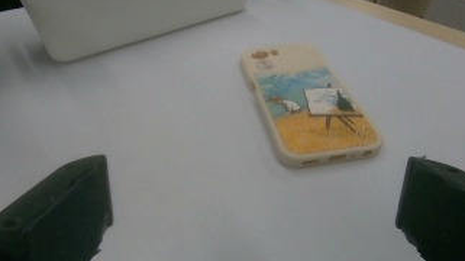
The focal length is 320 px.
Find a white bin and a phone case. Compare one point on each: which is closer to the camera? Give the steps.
White bin: at (126, 6), depth ≈ 34.5 cm
Phone case: at (312, 106), depth ≈ 25.8 cm
Compare the depths: 25.8 < 34.5
Closer: phone case
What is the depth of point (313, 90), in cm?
27.5
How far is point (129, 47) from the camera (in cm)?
37.5
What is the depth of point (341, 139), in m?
0.23
